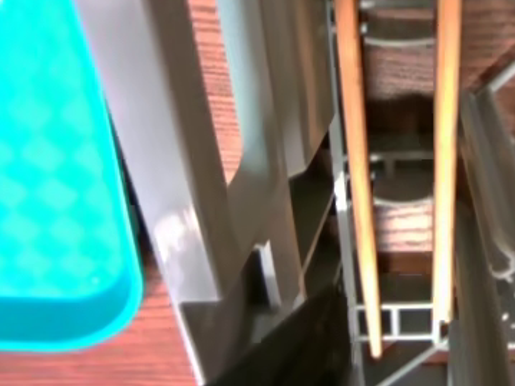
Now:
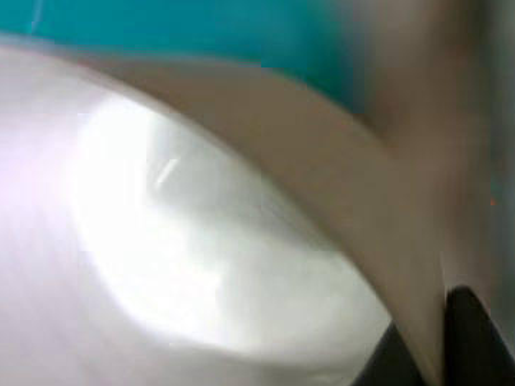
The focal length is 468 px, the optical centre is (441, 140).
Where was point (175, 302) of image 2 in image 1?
out of view
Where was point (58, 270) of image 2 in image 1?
out of view
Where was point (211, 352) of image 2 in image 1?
out of view
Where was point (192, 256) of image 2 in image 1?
out of view
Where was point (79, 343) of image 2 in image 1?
out of view
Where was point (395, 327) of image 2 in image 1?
on the gripper
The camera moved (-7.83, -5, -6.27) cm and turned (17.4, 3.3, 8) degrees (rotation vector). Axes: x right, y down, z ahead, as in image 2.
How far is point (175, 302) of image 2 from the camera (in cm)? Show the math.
Match in image 1: out of view, so can't triangulate
Depth ≈ 12.8 cm
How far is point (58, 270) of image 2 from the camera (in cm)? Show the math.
Match in image 1: out of view, so can't triangulate
Depth ≈ 12.0 cm
